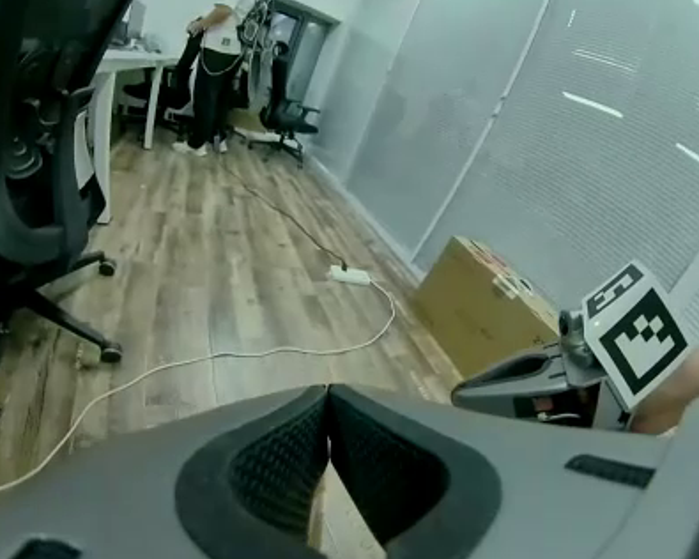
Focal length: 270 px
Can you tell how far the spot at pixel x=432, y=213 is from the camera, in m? 1.688 m
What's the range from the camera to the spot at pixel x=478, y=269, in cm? 114.4 cm
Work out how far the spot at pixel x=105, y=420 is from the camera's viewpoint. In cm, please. 47.7 cm
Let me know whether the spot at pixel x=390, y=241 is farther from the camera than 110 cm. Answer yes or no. yes
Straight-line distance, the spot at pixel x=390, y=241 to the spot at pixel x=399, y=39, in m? 1.777 m
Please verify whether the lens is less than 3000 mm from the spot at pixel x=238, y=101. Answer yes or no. yes
